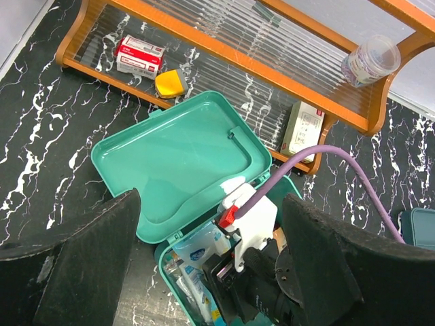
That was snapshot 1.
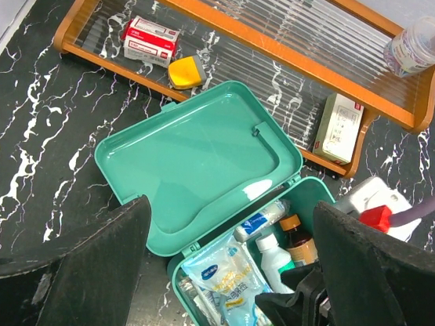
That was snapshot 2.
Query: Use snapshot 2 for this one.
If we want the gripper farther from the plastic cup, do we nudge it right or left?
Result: Left
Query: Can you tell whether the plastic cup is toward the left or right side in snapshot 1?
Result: Right
